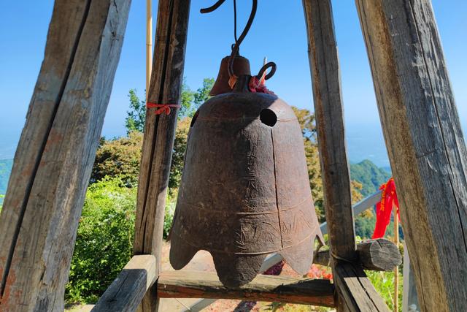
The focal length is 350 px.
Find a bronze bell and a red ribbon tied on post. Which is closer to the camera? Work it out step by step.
Bronze bell: at (244, 188), depth ≈ 116.6 cm
Red ribbon tied on post: at (385, 208), depth ≈ 194.5 cm
Depths: 116.6 < 194.5
Answer: bronze bell
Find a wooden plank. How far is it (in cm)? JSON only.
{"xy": [248, 291], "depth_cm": 165.9}
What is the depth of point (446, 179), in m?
0.81
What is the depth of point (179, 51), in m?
1.60
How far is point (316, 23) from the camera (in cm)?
149.9
